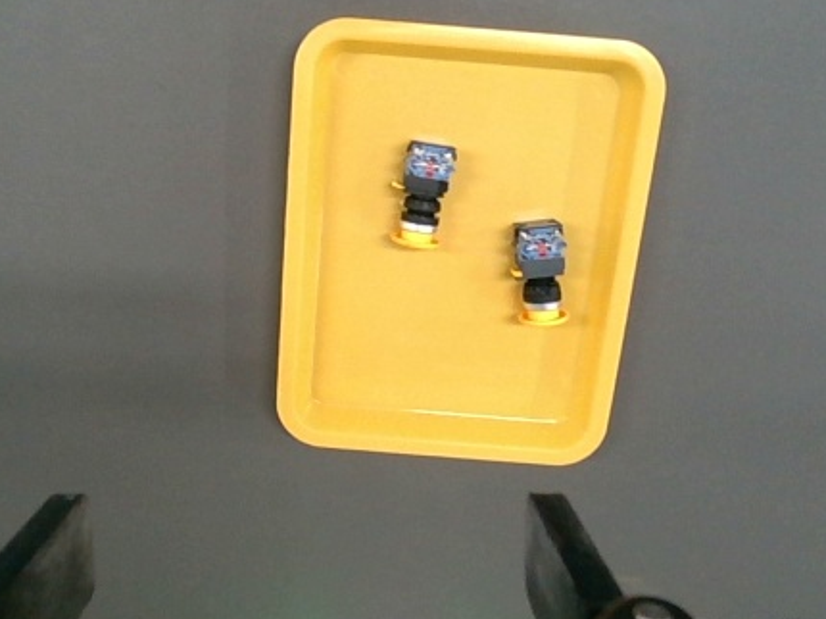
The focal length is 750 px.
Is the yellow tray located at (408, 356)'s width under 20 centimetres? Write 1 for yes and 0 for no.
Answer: 0
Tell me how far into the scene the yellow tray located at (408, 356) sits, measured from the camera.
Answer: 61.2 centimetres or so.
